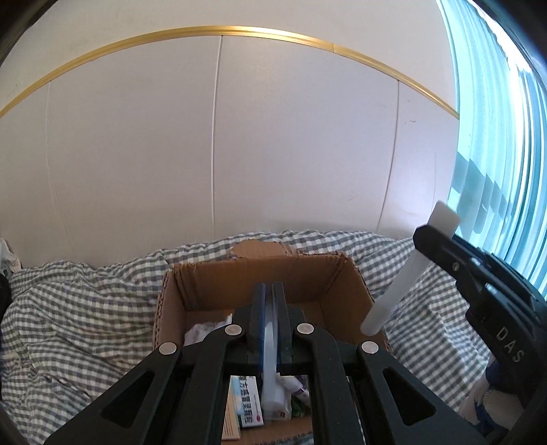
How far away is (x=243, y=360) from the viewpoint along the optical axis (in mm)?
66

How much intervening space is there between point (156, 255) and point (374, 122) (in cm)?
51.7

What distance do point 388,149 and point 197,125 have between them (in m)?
0.41

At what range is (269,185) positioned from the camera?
0.39m

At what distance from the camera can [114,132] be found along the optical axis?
273 mm

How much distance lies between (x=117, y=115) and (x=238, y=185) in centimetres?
27.2

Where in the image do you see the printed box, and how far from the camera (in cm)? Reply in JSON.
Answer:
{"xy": [244, 403], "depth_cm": 19.9}

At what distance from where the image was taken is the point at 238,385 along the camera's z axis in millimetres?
206

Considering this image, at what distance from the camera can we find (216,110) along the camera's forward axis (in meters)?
0.30

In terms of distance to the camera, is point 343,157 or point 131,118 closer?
point 131,118

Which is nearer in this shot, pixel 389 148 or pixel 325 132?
pixel 325 132

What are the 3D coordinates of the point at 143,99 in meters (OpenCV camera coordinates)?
(-0.212, -0.232, 0.261)

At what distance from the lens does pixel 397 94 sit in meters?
0.34

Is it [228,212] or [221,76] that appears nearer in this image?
[221,76]

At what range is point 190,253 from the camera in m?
0.35

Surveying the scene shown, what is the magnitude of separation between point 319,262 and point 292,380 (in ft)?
0.57

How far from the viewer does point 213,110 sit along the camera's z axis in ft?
0.99

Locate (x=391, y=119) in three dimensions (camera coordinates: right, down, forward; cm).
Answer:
(28.5, -26.0, 36.3)
